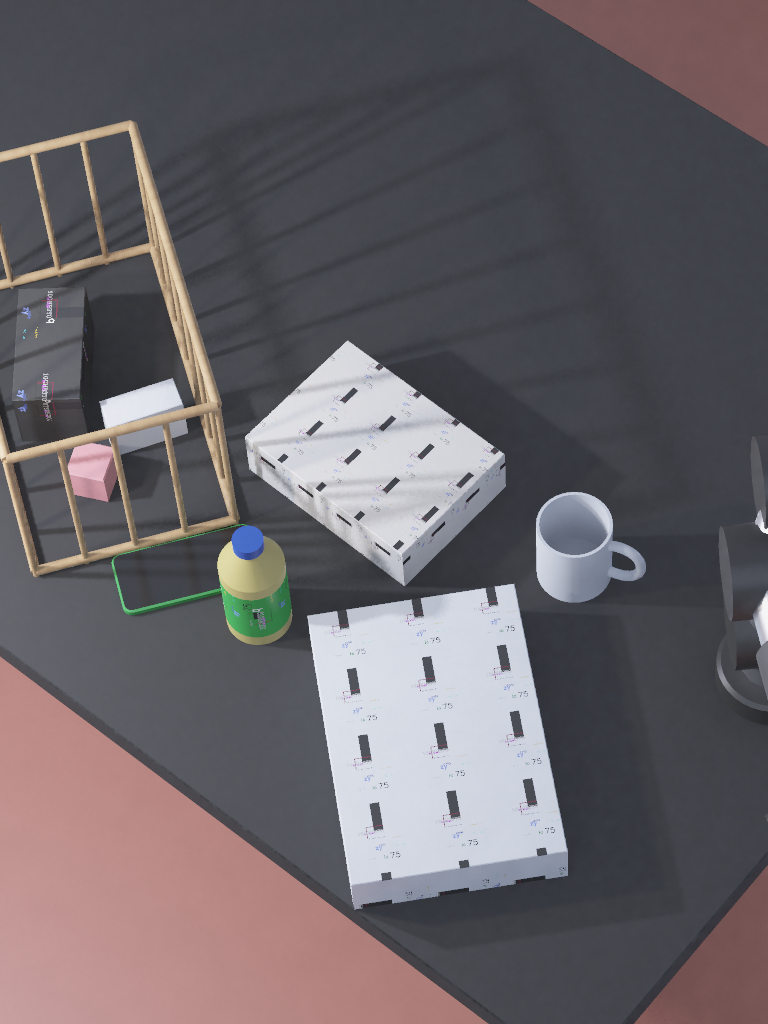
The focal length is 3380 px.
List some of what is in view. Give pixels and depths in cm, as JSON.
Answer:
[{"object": "block", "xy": [93, 471], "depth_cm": 334.8}, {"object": "box", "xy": [376, 462], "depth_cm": 331.4}]

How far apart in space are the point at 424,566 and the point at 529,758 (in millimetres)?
265

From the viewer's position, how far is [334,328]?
11.395ft

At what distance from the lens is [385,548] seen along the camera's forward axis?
3.277m

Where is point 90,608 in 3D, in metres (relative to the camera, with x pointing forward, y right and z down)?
(3.313, -0.287, 0.095)

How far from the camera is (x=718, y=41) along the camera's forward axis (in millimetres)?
4468

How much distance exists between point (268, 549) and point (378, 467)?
174 millimetres

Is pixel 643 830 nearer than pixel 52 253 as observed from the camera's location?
Yes

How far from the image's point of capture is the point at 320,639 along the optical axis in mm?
3223

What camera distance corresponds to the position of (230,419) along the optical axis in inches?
134.68

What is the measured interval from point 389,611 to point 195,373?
13.29 inches

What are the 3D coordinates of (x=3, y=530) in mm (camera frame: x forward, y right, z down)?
(3365, -378, 18)

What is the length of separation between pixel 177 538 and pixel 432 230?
1.479 feet

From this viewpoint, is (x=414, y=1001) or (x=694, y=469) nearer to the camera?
(x=694, y=469)

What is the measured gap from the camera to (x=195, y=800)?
3222 mm

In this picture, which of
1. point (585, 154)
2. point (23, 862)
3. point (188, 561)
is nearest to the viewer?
point (188, 561)

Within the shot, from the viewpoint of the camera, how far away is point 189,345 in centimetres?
334.0

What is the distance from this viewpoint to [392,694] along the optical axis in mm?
3188
